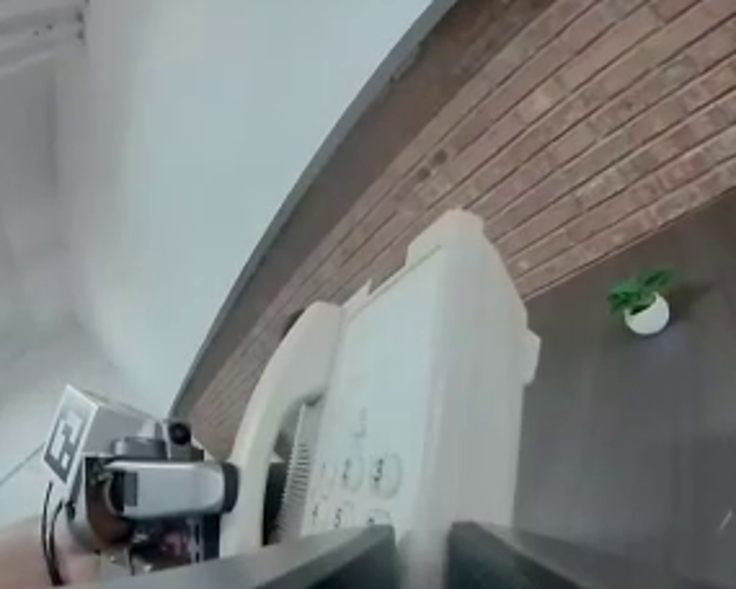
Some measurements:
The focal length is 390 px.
1. Tell me which of the surface at (x=104, y=130) and the surface at (x=148, y=551) is more distant from the lens.
That's the surface at (x=104, y=130).
2. From the camera's point of view, is the surface at (x=120, y=298) or the surface at (x=246, y=32) farther away?
The surface at (x=120, y=298) is farther.
3. distance from camera to the surface at (x=636, y=187)?
It's about 0.72 metres away.
4. Say which is more distant from the camera: the surface at (x=107, y=298) or the surface at (x=138, y=145).
The surface at (x=107, y=298), it's more distant.
5. Please give distance of the surface at (x=246, y=32) from the surface at (x=148, y=551).
Roughly 1.16 metres in a straight line.
